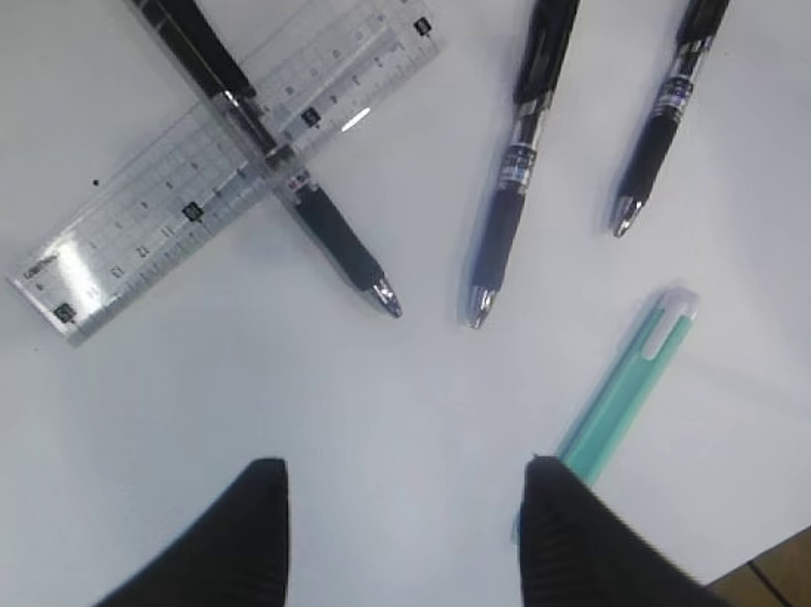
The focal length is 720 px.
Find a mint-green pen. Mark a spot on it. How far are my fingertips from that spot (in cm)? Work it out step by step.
Where the fingertips would meet: at (407, 509), depth ≈ 12.0 cm
Mint-green pen: at (628, 392), depth ≈ 29.9 cm
Forward = object depth − fingertip depth = 29.9 − 12.0 = 17.9 cm
Right of the fingertips ≈ 9.4 cm
Down from the fingertips ≈ -0.1 cm
Distance = √(forward² + right² + down²) = √(17.9² + 9.4² + (-0.1)²) = 20.2 cm
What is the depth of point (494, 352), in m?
0.28
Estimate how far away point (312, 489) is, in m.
0.26
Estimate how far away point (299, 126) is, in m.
0.24
